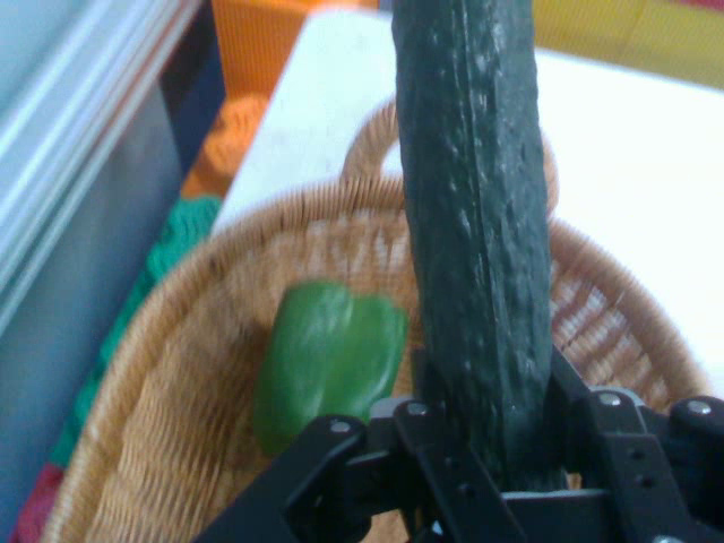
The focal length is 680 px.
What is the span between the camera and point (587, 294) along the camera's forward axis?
1.151 ft

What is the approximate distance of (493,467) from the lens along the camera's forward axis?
0.15m

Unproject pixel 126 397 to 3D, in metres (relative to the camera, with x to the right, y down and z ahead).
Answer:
(-0.103, 0.055, 0.299)

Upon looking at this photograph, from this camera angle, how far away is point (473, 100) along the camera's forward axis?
14.1 centimetres

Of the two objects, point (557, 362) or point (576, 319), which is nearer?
point (557, 362)

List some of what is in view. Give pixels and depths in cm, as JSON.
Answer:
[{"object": "cucumber", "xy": [475, 226], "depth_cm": 14.3}, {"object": "basket", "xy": [170, 454], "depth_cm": 31.5}, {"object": "green bell pepper", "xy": [325, 356], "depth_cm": 31.0}]

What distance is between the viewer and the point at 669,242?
455 millimetres

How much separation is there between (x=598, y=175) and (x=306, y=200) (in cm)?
23.1

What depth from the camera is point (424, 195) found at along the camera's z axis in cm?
14.8

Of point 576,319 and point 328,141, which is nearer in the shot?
point 576,319

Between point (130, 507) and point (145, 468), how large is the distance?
0.055ft

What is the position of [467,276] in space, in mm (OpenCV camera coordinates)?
(22, 1, 145)

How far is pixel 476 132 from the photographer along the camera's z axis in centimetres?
14.2

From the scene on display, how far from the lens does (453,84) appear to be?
14.2cm

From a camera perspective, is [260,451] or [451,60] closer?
[451,60]

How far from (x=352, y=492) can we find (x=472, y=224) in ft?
0.19

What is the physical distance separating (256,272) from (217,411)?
72 mm

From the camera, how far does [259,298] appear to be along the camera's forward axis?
14.03 inches
